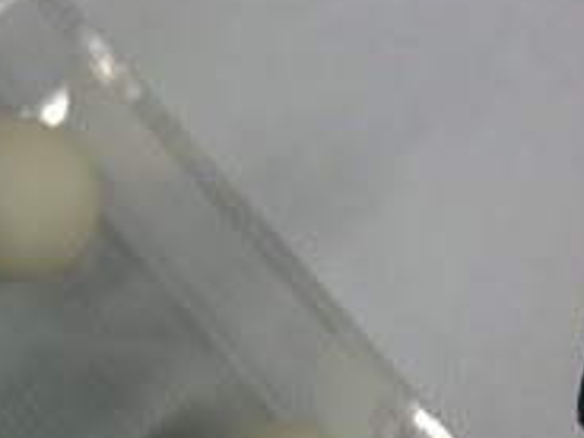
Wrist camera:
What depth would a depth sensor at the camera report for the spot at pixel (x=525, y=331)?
219 millimetres
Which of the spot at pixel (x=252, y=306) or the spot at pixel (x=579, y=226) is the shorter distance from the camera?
The spot at pixel (x=252, y=306)
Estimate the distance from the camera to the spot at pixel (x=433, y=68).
229 millimetres
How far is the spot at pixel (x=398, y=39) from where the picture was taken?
228 millimetres
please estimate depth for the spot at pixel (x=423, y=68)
228 millimetres
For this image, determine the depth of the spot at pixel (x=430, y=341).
210 millimetres
